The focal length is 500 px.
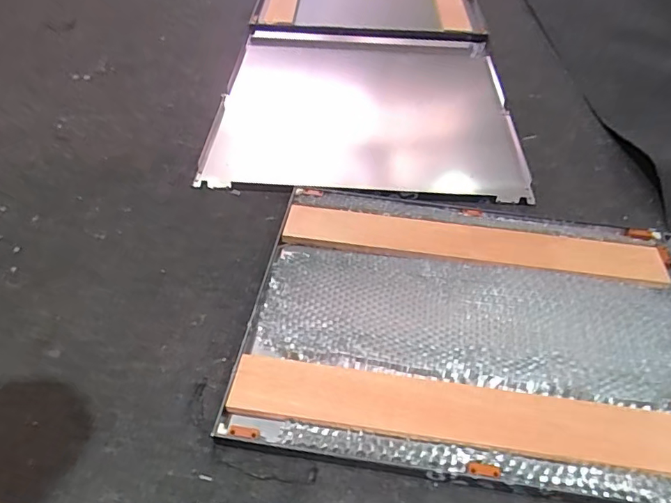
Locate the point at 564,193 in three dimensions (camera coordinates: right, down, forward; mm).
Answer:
(378, -96, 821)

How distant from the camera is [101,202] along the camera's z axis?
785 millimetres

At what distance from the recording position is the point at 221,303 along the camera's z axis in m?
0.656

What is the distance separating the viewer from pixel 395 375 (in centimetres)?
57.9

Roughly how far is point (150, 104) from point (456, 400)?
0.799m

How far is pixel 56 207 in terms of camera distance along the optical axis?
77.5cm

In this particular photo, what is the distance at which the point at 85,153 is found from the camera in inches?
34.03

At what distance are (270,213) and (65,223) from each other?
302 millimetres

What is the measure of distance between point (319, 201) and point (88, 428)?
16.82 inches

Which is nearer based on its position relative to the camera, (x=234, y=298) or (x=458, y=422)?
(x=458, y=422)

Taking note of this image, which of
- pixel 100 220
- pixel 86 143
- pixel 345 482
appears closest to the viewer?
pixel 345 482

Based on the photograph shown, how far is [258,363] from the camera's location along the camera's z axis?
0.586 m

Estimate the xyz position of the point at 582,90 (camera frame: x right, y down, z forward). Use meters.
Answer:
(0.562, -0.366, 1.130)

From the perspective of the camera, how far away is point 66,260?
2.293 ft

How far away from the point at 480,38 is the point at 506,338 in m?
0.802

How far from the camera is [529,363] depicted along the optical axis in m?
0.592

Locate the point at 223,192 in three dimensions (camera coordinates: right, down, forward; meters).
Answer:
(-0.181, -0.095, 0.810)

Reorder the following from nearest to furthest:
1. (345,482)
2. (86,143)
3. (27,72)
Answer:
(345,482)
(86,143)
(27,72)

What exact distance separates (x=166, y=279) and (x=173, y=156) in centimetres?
27.3

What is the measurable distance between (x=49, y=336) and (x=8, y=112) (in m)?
0.550

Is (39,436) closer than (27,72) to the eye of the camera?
Yes

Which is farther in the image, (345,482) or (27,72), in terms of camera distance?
(27,72)

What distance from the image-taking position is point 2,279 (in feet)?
2.225
